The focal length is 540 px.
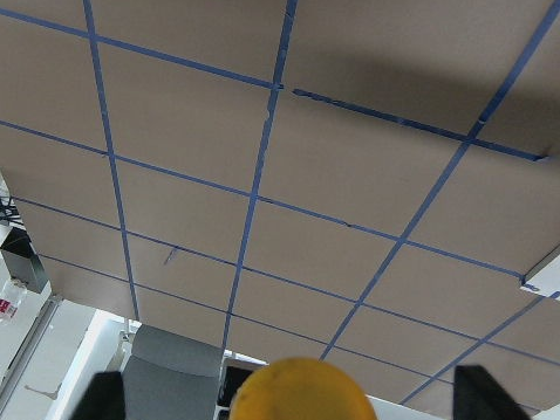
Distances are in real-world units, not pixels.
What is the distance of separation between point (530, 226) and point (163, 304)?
33.53 inches

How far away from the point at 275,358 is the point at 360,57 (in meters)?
0.98

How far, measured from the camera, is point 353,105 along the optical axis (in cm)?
65.6

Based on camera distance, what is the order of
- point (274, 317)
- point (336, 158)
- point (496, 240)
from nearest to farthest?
point (336, 158), point (496, 240), point (274, 317)

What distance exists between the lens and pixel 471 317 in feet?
3.28

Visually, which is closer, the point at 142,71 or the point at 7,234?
the point at 142,71

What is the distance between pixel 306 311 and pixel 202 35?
2.230ft

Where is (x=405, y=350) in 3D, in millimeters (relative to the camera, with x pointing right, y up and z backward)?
(262, -293, -1174)

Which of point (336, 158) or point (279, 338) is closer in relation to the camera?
point (336, 158)

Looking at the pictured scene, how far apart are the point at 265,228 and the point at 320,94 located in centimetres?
33.0

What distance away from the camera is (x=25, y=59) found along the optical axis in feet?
2.37

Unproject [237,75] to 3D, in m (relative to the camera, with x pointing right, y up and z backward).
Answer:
(-0.052, 0.165, -0.658)

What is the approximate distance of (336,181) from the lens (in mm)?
779

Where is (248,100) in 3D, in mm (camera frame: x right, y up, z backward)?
(-40, 141, -689)

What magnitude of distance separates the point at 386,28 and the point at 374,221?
345 mm

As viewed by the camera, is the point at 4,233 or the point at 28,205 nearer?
the point at 28,205

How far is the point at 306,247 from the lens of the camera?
0.94 meters

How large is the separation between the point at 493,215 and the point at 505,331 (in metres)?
0.34

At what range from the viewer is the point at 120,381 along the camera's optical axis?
0.14 meters

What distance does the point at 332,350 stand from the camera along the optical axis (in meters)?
1.27

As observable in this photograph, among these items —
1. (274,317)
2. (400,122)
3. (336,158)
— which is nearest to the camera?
(400,122)

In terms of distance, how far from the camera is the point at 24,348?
133.9 centimetres

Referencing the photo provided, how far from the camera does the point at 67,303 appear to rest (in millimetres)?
1469
